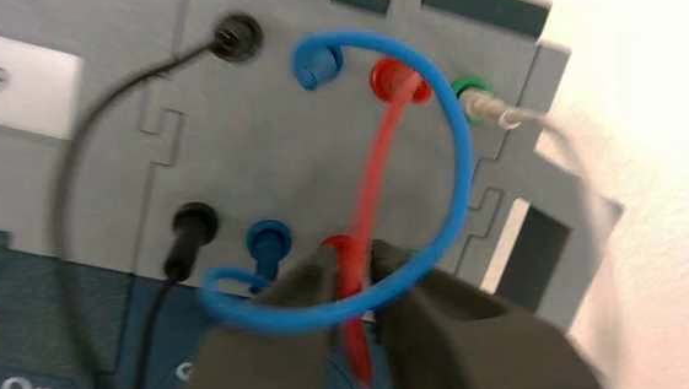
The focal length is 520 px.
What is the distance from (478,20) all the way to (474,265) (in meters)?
0.08

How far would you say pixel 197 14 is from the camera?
0.14 meters

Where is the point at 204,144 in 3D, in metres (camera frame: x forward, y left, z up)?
(0.150, 0.041, 0.015)

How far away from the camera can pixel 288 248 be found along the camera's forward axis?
0.530ft

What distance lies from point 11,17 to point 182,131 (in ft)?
0.17

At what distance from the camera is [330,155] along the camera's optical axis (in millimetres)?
155

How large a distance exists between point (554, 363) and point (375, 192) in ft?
0.29

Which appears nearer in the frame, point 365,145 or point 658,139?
point 365,145

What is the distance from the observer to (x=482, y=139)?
0.520 ft

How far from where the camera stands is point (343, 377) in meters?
0.18

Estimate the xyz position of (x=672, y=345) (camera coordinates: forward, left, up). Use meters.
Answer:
(0.306, -0.186, -0.085)

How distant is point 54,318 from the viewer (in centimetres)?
16.3

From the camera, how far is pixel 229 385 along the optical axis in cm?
7.1

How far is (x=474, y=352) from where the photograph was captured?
8.0 cm

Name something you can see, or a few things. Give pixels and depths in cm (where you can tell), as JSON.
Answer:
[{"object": "blue wire", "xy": [464, 158]}, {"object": "blue plug", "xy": [269, 244], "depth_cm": 16.0}, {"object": "red wire", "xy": [376, 169]}, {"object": "white wire", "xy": [591, 205]}]

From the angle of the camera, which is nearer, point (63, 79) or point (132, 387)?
point (63, 79)

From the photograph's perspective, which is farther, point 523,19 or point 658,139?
point 658,139

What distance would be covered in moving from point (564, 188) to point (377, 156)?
0.202 feet
